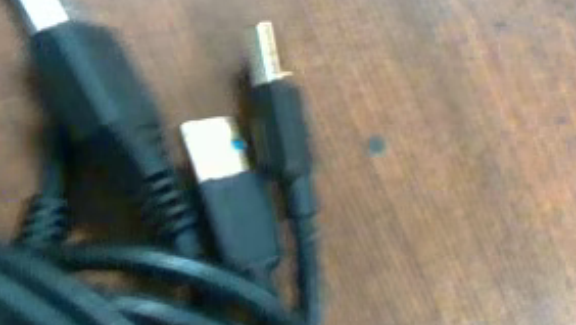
[request] I'm trying to tell which is farther from the camera, the spot at pixel (513, 101) or the spot at pixel (121, 279).
[reply] The spot at pixel (513, 101).
[request] I'm trying to tell which is farther from the camera, the spot at pixel (37, 162) or the spot at pixel (521, 105).
[reply] The spot at pixel (521, 105).
[request] I'm trying to tell which is farther from the camera, the spot at pixel (84, 76) or the spot at pixel (385, 285).
[reply] The spot at pixel (385, 285).
[request] I want to know how far the spot at pixel (521, 105) is from the spot at pixel (121, 279). Roughly is fine.
[reply] 101 millimeters.
[request] At what distance from the camera does the spot at pixel (60, 307) appear? Roughly is fine.
[reply] 104 millimeters.
